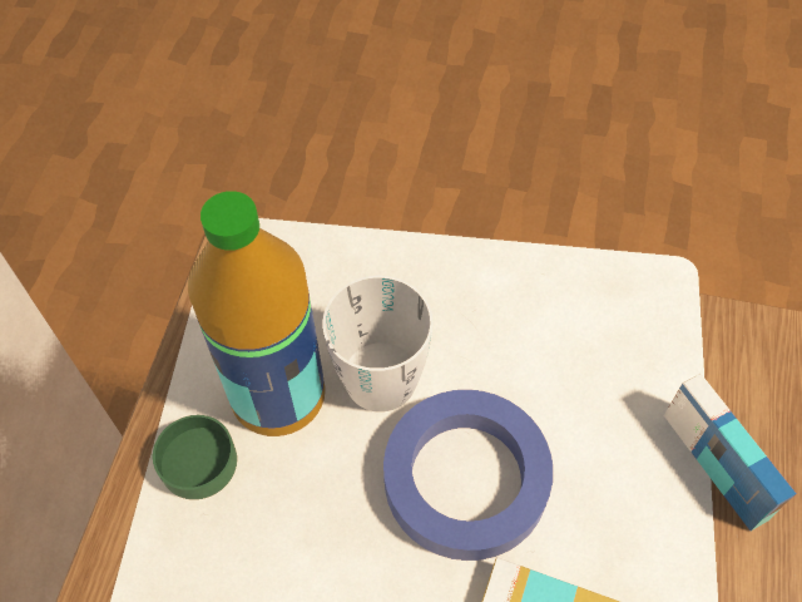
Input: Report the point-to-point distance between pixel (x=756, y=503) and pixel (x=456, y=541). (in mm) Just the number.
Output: 195
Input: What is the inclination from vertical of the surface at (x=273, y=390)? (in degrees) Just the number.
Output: 0
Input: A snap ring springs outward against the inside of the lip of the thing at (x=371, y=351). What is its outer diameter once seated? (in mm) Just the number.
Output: 69
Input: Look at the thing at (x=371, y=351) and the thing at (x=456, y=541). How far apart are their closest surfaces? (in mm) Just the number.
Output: 10
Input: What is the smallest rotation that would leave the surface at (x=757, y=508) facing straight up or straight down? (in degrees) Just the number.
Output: 90
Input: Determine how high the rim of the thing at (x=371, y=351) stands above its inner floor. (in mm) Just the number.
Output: 76
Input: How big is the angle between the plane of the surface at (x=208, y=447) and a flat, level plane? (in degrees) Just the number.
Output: 0
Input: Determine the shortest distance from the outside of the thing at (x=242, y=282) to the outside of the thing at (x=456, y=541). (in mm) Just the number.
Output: 59
